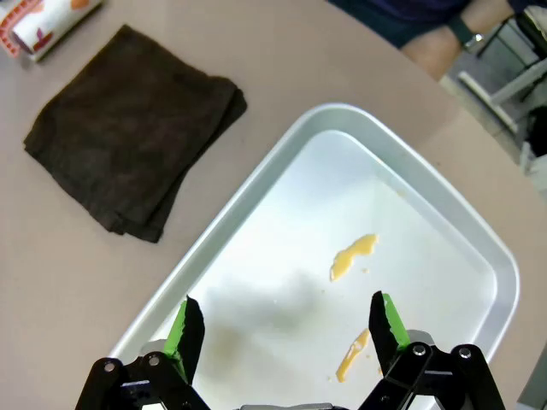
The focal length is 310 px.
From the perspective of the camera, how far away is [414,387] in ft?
0.236

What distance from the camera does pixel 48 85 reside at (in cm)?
24.9

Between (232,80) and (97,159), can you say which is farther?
(232,80)

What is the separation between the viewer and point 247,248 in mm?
248

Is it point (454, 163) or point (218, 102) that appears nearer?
point (218, 102)

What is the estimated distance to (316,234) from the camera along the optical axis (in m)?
0.259

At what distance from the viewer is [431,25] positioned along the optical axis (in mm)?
343

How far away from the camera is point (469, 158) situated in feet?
0.991

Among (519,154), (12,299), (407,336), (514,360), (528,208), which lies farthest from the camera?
(519,154)

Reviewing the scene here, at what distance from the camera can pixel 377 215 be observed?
270 millimetres

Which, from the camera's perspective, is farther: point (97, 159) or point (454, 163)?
point (454, 163)

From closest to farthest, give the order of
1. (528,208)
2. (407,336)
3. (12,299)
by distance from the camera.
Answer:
(407,336), (12,299), (528,208)

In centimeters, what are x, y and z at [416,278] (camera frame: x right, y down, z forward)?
(13.3, 6.3, 26.6)

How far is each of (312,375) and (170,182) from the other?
19.9cm

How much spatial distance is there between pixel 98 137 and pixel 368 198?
9.59 inches

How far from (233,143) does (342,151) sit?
9.7cm

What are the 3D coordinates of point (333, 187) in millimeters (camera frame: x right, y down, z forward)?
(52, -20, 268)

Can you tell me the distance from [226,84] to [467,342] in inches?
13.68

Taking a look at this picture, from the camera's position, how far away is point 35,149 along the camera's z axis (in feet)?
0.740

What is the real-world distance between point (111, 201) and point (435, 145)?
315 mm

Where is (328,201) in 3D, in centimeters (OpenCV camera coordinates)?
(4.7, -0.8, 26.5)

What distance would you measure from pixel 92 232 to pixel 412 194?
0.291m

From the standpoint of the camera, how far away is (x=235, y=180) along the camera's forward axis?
0.259 m
